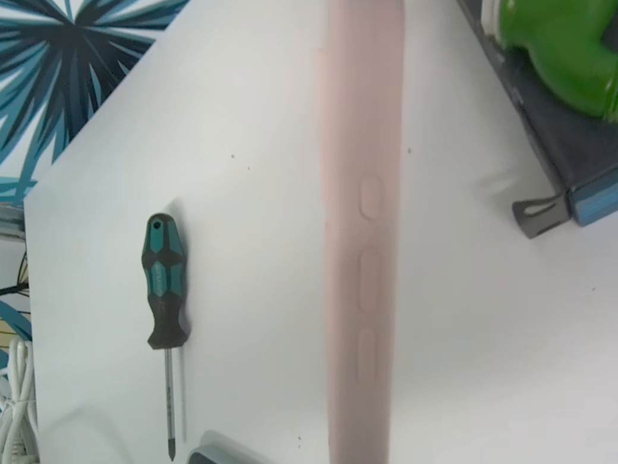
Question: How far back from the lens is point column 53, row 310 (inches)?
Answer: ~18.4 in

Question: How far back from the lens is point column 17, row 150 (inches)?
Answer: ~20.5 in

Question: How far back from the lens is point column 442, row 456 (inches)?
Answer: ~7.3 in

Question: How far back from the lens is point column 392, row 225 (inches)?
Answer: ~2.6 in

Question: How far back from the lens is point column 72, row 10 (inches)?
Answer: ~15.8 in

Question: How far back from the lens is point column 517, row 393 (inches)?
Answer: ~6.7 in

